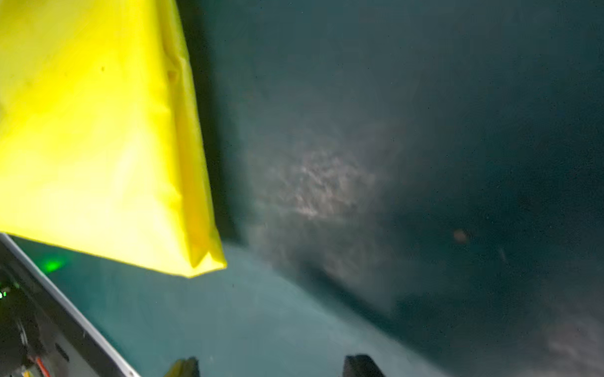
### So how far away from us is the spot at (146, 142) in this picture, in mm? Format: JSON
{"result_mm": 95}

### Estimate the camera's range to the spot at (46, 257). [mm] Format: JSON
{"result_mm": 187}

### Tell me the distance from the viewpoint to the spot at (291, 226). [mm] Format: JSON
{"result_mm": 116}

